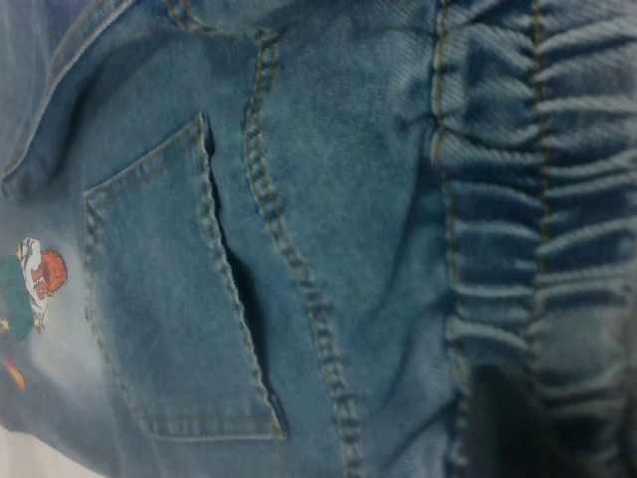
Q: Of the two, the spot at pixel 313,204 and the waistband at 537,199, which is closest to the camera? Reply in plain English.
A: In the depth comparison of the spot at pixel 313,204 and the waistband at 537,199, the closer one is the waistband at 537,199.
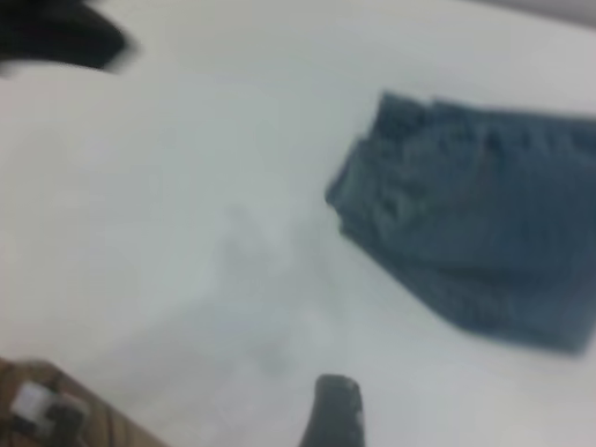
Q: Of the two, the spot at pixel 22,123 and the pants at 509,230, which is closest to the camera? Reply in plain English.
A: In the depth comparison of the spot at pixel 22,123 and the pants at 509,230, the closer one is the pants at 509,230.
